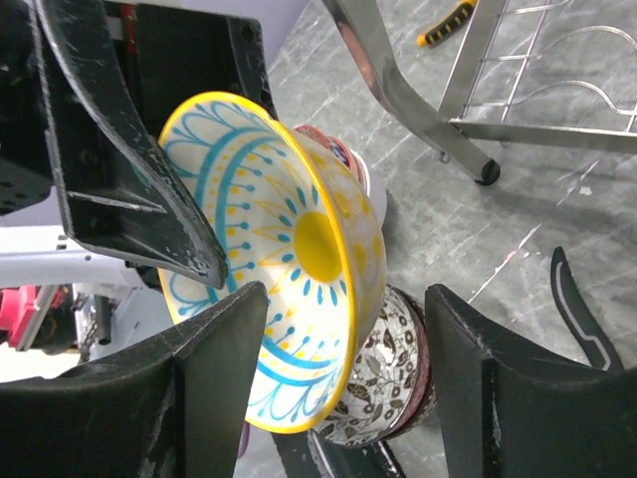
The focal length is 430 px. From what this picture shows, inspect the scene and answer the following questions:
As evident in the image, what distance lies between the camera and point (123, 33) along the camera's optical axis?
194mm

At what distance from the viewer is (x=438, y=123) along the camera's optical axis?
0.29 metres

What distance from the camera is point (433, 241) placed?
375mm

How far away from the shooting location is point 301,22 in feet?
2.10

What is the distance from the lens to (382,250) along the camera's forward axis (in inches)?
5.92

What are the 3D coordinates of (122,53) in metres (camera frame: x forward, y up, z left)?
(0.195, 0.080, 0.084)

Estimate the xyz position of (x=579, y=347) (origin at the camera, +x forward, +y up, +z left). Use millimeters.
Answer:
(269, -72, -173)

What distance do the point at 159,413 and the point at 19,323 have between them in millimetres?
1463

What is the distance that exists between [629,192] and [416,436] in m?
0.24

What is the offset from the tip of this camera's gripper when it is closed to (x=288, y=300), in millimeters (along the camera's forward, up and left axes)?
(51, -10, 23)

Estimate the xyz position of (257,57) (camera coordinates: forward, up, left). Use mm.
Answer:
(219, 91, 30)

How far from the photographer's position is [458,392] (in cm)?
9.1

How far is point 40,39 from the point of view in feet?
0.55

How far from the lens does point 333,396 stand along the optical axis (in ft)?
0.45

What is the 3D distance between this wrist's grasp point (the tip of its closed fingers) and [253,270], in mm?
66

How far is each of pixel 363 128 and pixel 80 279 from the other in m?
0.33

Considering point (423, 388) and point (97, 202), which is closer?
point (97, 202)

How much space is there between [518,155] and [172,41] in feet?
0.86

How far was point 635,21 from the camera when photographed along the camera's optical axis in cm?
28.8

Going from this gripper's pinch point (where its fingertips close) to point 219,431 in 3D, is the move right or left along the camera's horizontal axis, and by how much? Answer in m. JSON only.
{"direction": "left", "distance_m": 0.032}

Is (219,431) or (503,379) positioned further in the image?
(219,431)

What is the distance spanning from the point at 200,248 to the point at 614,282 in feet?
0.84

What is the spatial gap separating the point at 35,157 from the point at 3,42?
0.07 m

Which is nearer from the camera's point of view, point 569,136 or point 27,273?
point 569,136

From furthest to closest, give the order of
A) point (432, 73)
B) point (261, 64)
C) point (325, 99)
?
point (325, 99)
point (432, 73)
point (261, 64)

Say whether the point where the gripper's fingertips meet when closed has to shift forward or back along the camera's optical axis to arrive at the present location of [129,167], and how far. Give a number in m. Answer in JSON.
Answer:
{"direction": "forward", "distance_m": 0.036}

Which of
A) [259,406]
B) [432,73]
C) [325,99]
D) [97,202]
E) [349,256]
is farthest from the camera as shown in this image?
[325,99]
